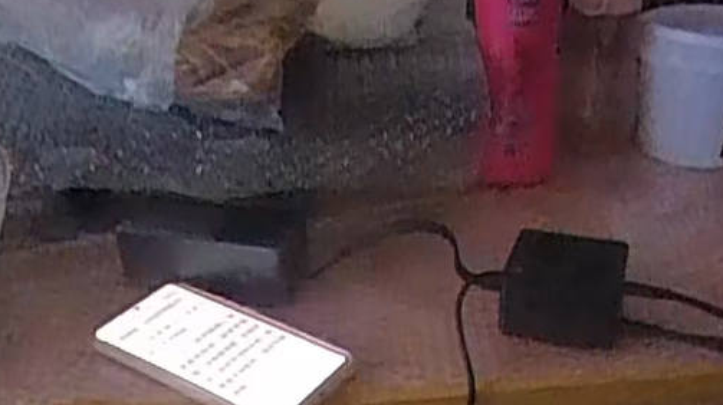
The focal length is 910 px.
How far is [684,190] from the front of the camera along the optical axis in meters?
0.750

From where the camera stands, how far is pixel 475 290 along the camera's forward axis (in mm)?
600

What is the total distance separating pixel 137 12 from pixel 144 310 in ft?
0.695

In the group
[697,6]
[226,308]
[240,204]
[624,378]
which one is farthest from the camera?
[697,6]

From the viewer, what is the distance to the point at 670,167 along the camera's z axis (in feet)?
2.463

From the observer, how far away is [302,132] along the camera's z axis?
0.675 m

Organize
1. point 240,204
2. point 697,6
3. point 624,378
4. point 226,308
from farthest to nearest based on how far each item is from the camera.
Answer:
point 697,6, point 240,204, point 226,308, point 624,378

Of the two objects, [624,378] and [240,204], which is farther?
[240,204]

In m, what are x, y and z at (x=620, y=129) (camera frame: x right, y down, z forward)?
(0.239, -0.067, 0.829)

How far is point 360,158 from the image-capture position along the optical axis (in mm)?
693

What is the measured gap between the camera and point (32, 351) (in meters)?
0.604

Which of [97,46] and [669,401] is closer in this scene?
[669,401]

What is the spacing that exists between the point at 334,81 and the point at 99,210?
198mm

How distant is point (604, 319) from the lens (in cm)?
61.0

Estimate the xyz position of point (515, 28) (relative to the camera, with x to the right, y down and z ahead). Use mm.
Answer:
(126, -142, 740)

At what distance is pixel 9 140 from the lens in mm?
681

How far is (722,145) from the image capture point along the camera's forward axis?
0.763 m

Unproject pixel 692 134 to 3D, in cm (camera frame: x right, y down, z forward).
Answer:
(27.5, -5.7, 74.5)

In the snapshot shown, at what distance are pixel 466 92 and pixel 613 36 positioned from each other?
0.143 m

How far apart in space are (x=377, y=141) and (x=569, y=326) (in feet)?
0.651

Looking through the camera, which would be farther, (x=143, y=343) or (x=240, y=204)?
(x=240, y=204)

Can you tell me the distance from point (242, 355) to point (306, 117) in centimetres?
18.7

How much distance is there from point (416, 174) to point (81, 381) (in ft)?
0.992
